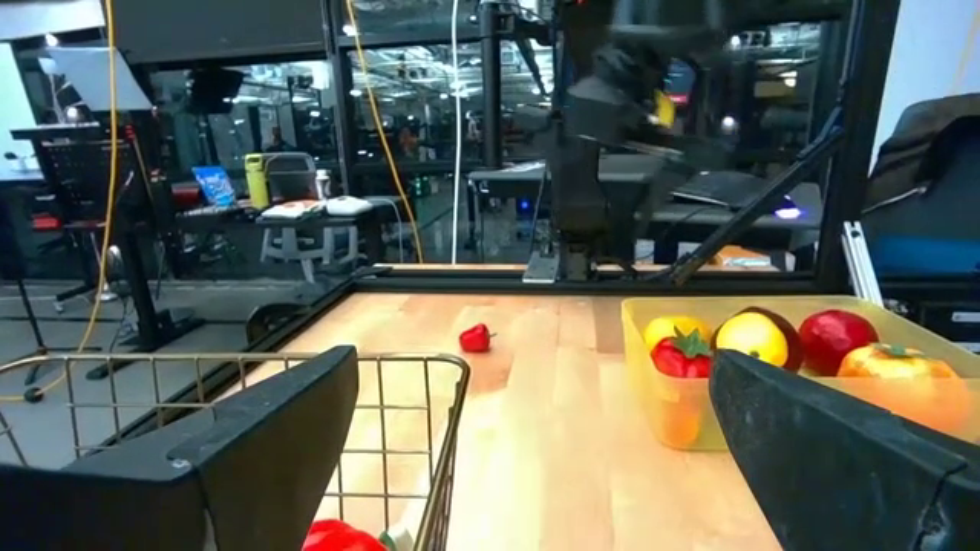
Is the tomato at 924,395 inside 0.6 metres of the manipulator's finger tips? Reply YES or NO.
YES
